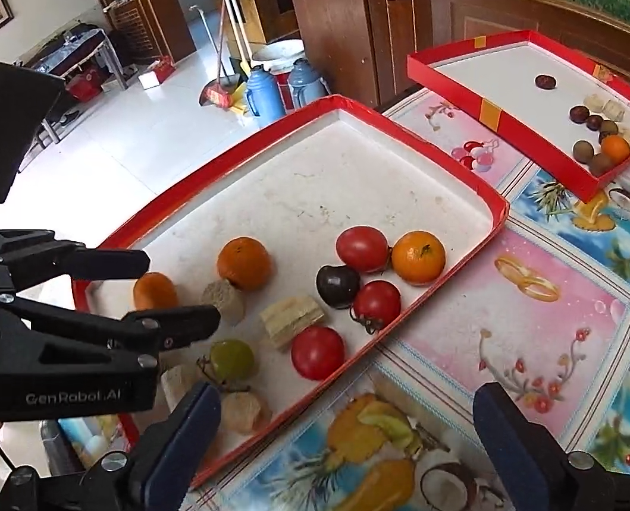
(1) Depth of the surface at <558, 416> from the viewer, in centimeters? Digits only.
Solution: 16.7
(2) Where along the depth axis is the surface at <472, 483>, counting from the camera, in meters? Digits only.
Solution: 0.159
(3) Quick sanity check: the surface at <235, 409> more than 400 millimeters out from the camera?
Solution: No.
